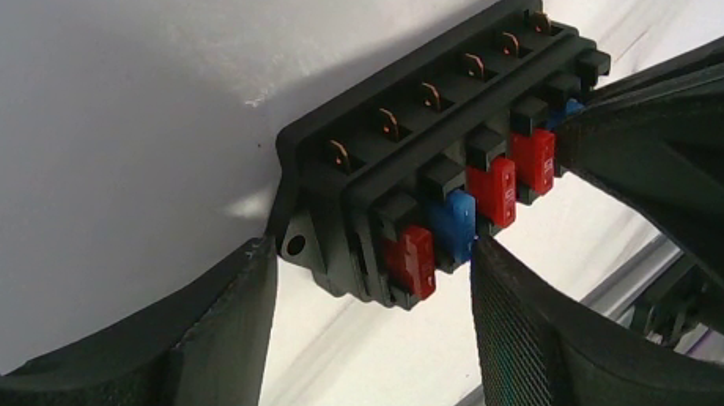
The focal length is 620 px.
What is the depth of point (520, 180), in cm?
16.2
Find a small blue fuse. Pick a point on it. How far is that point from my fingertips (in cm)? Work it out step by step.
Where the fingertips would meet: at (344, 242), depth: about 15.0 cm
Small blue fuse: at (454, 219), depth: about 14.0 cm
Forward = object depth - fingertip depth = 14.0 - 15.0 = -1.0 cm
Right of the fingertips: about 2.5 cm
Down from the fingertips: about -0.6 cm
Total distance = sqrt(forward^2 + right^2 + down^2) = sqrt((-1.0)^2 + 2.5^2 + (-0.6)^2) = 2.8 cm
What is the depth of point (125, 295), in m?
0.13
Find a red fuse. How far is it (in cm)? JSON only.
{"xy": [491, 188], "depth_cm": 14.9}
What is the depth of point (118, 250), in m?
0.12
